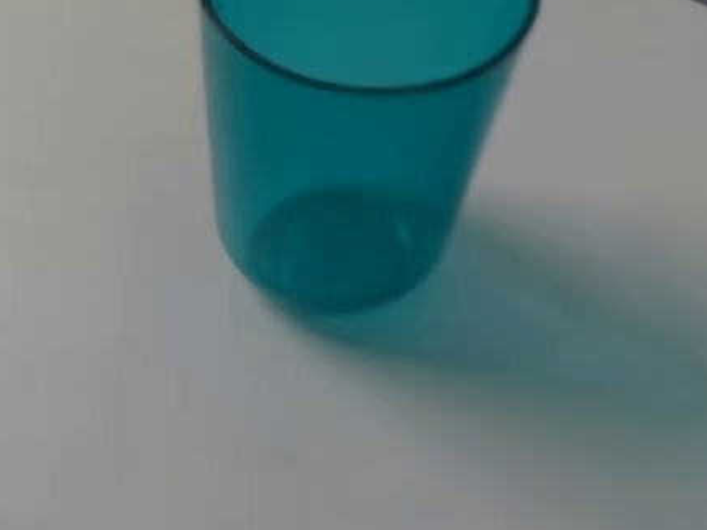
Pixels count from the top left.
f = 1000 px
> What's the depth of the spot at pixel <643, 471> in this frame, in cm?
roughly 27.2cm
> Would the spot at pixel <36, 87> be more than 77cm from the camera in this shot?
no
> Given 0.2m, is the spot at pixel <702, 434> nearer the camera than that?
no
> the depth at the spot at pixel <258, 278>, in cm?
roughly 28.7cm
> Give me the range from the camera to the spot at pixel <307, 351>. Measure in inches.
roughly 11.1in
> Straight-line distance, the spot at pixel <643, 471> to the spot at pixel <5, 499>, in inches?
roughly 6.5in
